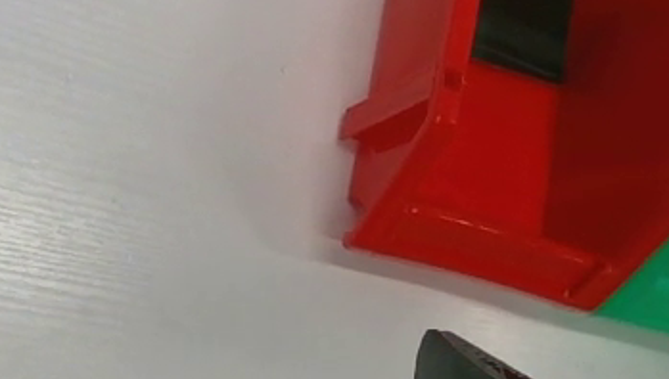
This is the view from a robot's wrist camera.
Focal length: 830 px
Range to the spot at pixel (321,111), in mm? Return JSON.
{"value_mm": 361}
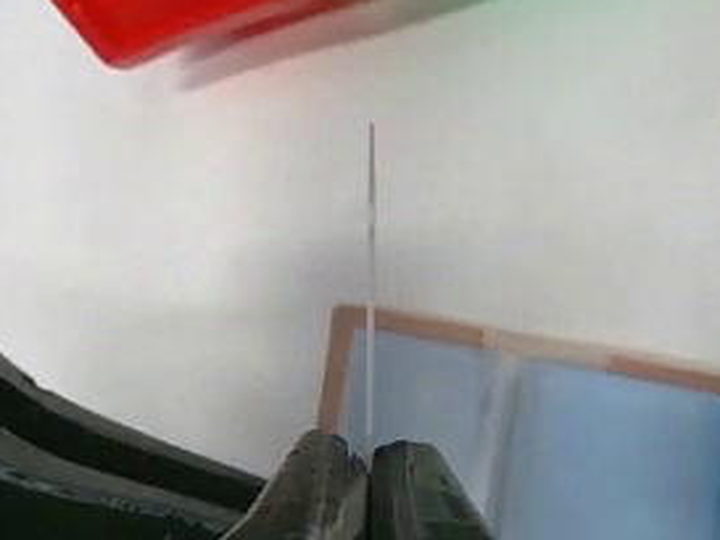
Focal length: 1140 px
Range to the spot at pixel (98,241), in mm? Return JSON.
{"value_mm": 464}
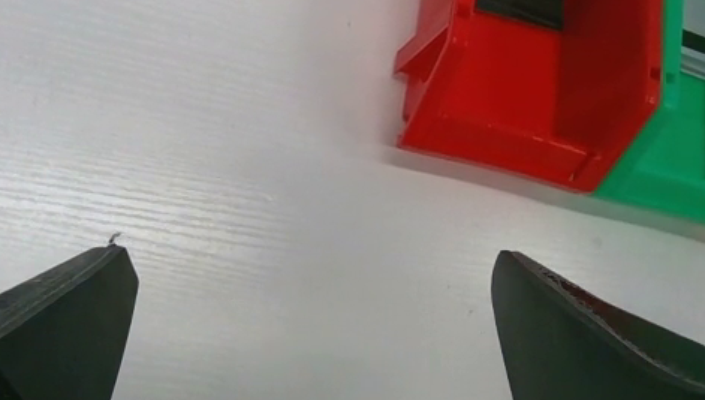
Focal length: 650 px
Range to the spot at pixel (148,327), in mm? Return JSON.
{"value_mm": 311}
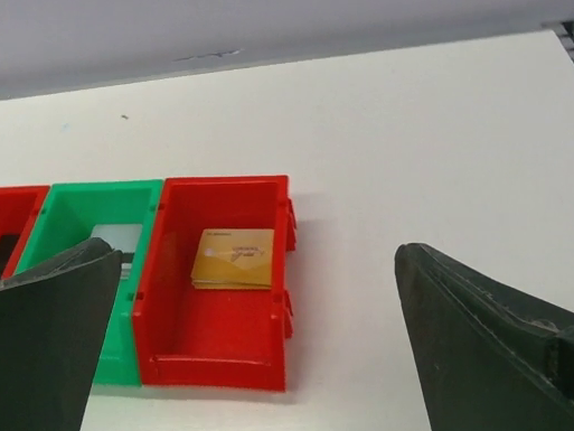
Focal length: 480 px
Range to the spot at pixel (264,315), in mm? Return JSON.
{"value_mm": 441}
